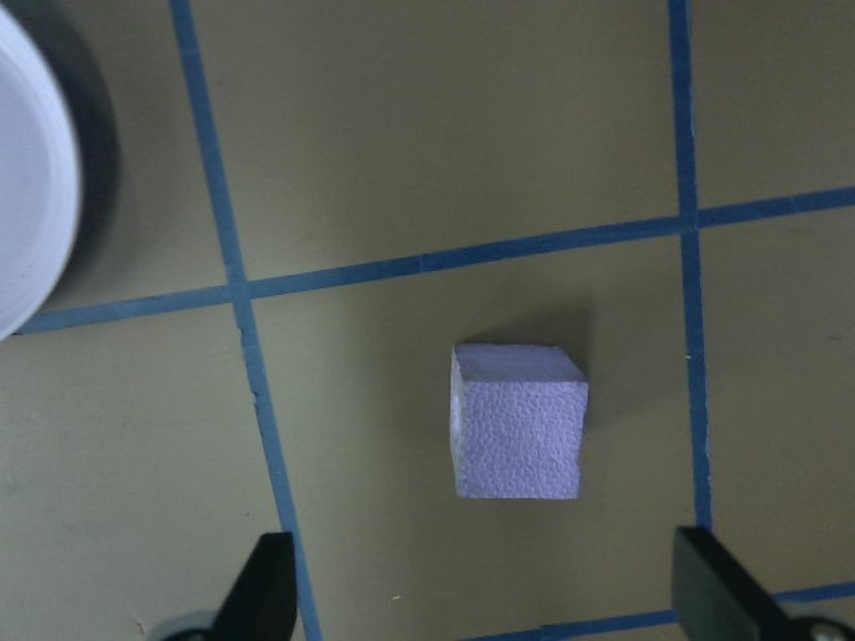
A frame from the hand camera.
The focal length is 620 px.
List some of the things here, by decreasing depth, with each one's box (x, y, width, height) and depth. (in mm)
1. white round plate: [0, 4, 83, 335]; 310 mm
2. purple foam cube: [450, 343, 138, 156]; 279 mm

